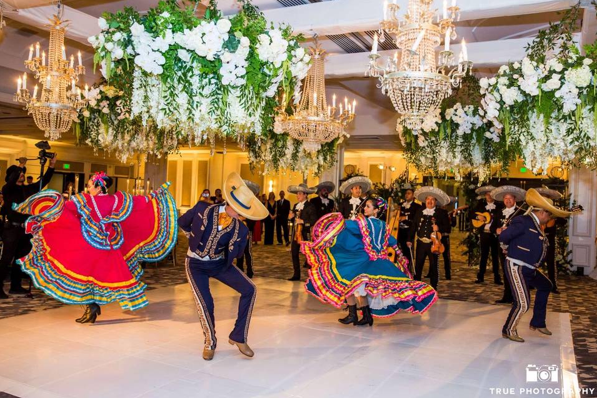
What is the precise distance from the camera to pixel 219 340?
5.14 meters

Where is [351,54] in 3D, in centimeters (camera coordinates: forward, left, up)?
(871, -87, 238)

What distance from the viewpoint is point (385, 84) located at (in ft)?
13.8

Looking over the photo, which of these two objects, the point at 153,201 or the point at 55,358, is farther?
the point at 153,201

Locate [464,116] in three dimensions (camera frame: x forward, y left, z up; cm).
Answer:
(734, -231, 115)

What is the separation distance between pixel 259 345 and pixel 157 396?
147cm

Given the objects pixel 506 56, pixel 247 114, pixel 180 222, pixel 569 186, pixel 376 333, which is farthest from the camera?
pixel 569 186

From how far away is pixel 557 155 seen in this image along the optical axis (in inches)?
215

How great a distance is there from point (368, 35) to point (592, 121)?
157 inches

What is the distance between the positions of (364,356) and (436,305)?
2.79m

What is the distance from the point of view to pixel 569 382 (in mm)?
4319

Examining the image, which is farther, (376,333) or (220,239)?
(376,333)

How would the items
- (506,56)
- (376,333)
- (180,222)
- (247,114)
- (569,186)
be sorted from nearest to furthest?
1. (247,114)
2. (180,222)
3. (376,333)
4. (506,56)
5. (569,186)

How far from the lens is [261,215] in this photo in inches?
172

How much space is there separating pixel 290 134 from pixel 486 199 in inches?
172

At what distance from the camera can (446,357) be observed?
4.94 metres

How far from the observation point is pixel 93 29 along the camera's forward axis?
24.0 ft

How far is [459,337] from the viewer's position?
5647 mm

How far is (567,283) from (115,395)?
9.09m

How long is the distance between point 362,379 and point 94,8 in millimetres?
6455

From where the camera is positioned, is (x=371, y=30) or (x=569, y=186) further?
(x=569, y=186)

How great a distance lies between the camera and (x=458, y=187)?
41.0 ft

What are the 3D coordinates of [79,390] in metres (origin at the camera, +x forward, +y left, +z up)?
(3.78, 1.57, -1.37)
